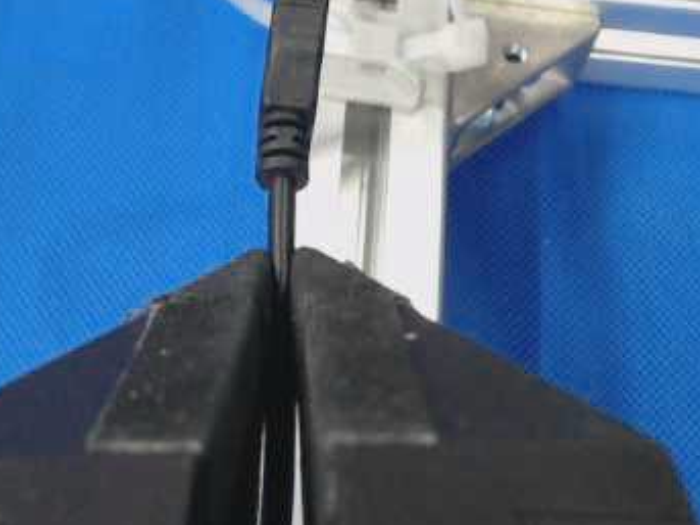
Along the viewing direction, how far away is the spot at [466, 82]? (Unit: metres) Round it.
0.25 metres from the camera.
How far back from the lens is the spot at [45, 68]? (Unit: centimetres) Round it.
27 centimetres from the camera.
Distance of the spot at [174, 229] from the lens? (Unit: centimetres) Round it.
Estimated at 25 centimetres.
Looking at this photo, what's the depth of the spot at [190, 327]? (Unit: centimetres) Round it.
Roughly 12 centimetres.
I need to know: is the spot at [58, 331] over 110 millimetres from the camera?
yes
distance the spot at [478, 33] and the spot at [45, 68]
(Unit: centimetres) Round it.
It comes to 9 centimetres.
